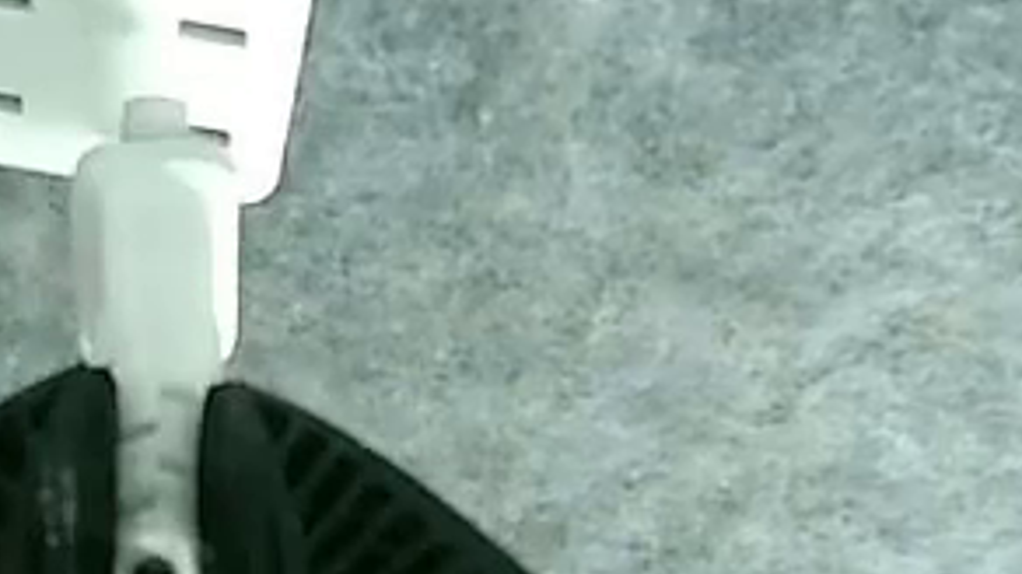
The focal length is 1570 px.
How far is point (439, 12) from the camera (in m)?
0.174
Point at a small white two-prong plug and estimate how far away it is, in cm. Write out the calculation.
Position in the image: (155, 271)
Edges: (154, 138), (154, 558)
Span in the image = 558 - 138 = 420 px
True span ≈ 3.5 cm
Depth = focal length × true span / span in the image = 1570 × 3.5 / 420 = 13.1 cm
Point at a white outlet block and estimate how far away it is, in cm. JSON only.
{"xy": [61, 8], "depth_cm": 15.9}
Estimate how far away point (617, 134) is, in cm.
18.1
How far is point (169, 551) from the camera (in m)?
0.126
